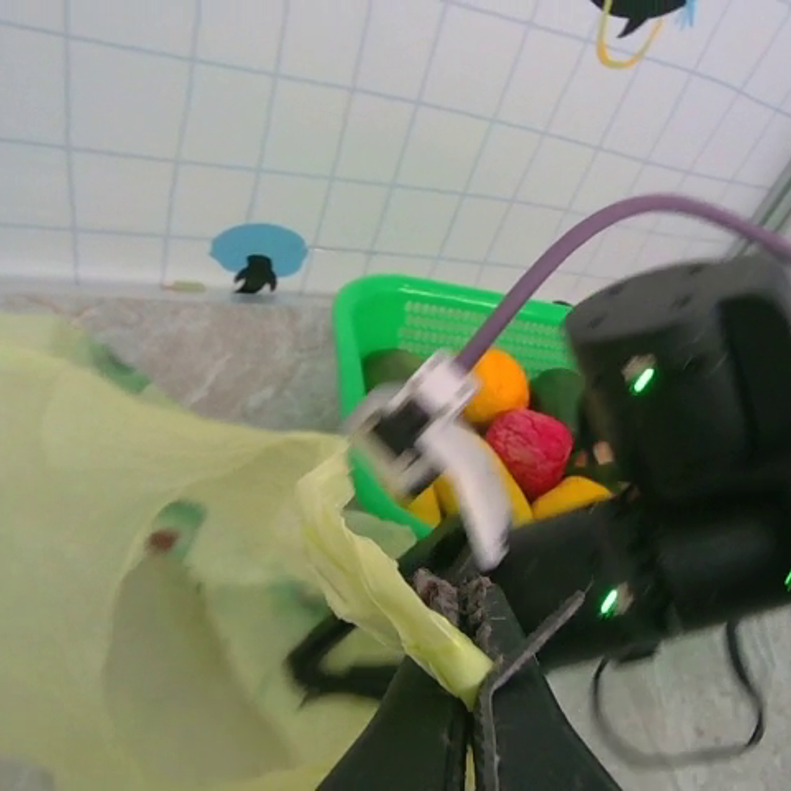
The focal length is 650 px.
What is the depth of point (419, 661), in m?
0.070
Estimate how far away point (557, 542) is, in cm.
23.0
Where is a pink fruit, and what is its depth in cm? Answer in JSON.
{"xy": [531, 440], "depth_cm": 48.7}
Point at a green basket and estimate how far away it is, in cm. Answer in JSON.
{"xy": [384, 312], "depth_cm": 52.2}
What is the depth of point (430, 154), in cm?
61.2
